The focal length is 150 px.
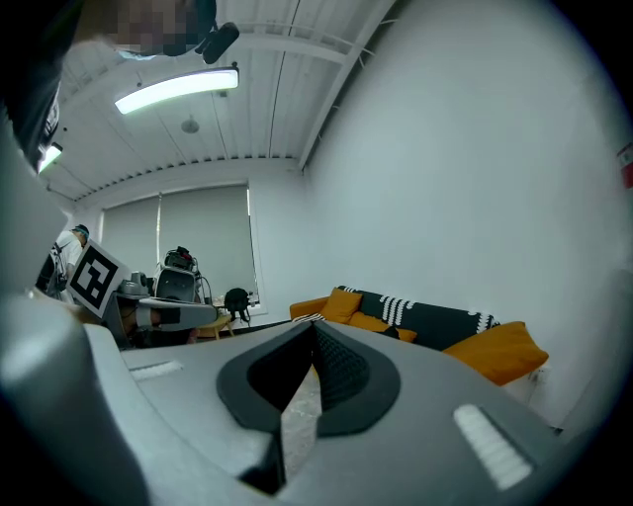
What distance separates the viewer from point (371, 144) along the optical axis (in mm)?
1056

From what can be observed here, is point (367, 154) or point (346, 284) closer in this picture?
point (367, 154)

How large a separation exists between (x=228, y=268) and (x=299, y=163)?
2.16m

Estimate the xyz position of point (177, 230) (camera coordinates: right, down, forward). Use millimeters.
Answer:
(-2371, -367, 2064)

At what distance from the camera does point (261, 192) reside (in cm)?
233.7

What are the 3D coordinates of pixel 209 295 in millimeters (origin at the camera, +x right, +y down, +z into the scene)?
(-1746, 737, 2153)

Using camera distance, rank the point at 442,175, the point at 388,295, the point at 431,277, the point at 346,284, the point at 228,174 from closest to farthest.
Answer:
the point at 442,175 < the point at 431,277 < the point at 388,295 < the point at 346,284 < the point at 228,174

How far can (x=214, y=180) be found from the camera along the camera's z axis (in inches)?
83.78

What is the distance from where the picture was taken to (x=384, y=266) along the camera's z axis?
3.673ft

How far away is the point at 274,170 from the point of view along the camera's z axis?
2.40m

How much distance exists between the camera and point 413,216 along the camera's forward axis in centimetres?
83.0

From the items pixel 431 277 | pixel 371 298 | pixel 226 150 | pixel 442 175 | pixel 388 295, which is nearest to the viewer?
pixel 442 175

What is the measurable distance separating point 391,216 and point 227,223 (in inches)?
94.77

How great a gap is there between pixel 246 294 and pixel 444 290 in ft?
8.18

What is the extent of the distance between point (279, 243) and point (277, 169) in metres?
1.33

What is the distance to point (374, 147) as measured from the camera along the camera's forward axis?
3.392 feet

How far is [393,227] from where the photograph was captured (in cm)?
100.4

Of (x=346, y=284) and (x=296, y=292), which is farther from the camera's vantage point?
(x=296, y=292)

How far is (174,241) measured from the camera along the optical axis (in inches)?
80.27

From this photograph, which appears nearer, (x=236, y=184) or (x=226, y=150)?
(x=226, y=150)

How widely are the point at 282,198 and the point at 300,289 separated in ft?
5.05

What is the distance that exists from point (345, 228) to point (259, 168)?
1910 mm

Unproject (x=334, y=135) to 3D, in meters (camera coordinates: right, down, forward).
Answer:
(0.249, -1.402, 1.540)
